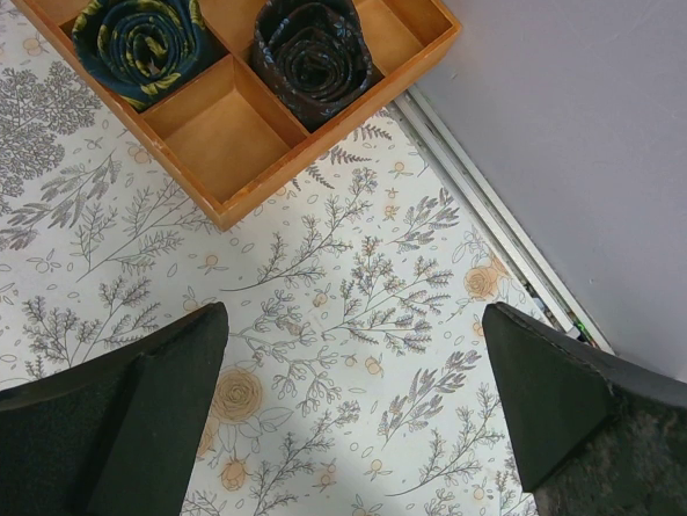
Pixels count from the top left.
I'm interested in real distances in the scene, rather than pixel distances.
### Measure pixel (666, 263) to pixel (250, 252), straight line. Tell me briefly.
Close to 33.8 centimeters.

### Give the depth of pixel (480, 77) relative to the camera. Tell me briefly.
39.9 centimeters from the camera.

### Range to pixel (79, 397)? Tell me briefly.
7.6 centimeters.

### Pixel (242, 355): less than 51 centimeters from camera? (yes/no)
Yes.

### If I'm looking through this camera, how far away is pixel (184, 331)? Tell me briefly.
11.7 centimeters from the camera.

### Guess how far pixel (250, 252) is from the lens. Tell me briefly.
Close to 35.9 centimeters.

